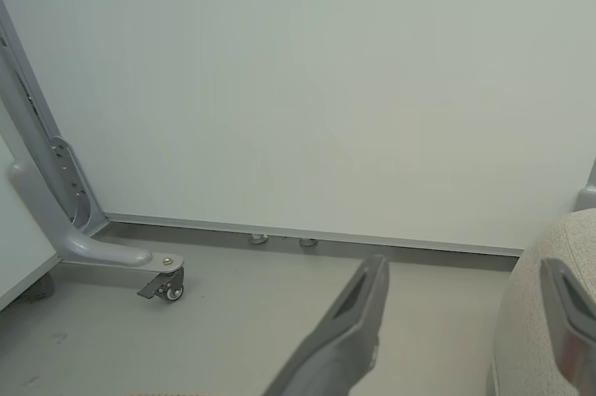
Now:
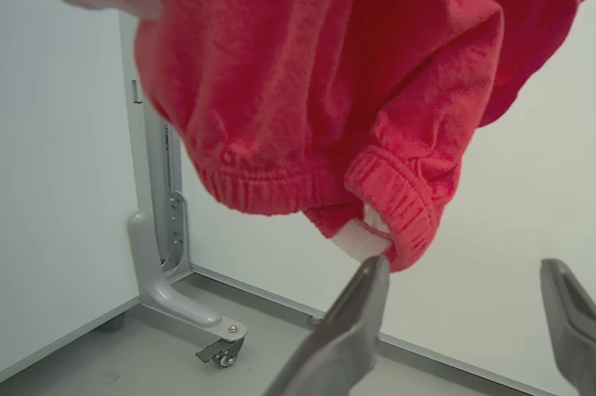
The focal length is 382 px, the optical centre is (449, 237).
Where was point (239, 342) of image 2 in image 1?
[179, 273]
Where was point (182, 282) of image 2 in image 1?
[100, 232]
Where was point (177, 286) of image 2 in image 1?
[96, 237]
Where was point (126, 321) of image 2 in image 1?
[56, 286]
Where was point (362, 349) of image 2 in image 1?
on the gripper
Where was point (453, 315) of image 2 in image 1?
[388, 194]
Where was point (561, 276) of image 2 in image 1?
on the gripper
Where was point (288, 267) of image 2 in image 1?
[206, 188]
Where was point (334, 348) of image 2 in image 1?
on the gripper
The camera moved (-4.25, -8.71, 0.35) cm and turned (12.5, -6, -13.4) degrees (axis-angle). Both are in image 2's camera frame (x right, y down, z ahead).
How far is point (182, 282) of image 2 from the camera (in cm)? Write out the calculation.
In image 1: (100, 232)
Lens distortion: too large to triangulate
Depth by eye: about 87.8 cm
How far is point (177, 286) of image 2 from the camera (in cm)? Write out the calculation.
In image 1: (96, 237)
Lens distortion: too large to triangulate
Depth by eye: about 86.4 cm
